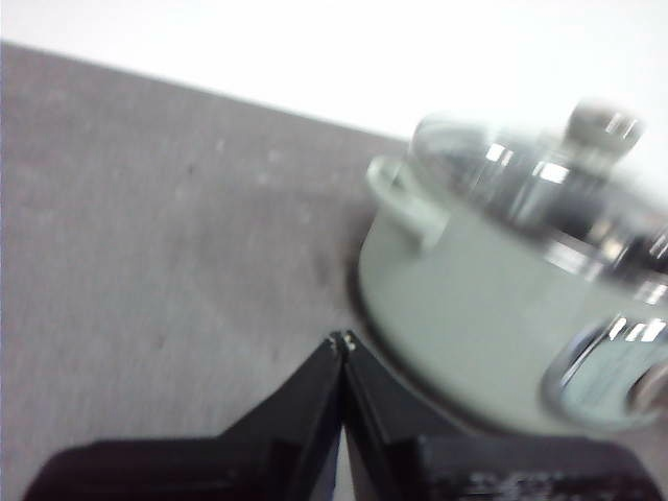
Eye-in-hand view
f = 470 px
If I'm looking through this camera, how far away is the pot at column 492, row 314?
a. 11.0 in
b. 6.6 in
a.

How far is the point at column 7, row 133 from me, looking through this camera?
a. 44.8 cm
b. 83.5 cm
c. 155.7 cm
a.

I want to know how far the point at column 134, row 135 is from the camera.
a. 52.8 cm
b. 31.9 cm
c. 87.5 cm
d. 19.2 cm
a.

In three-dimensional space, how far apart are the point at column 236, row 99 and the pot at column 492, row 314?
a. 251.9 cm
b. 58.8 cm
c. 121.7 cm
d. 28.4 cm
b.

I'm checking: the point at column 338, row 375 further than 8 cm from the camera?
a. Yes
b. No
a.

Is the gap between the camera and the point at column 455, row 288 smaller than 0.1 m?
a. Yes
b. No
b.

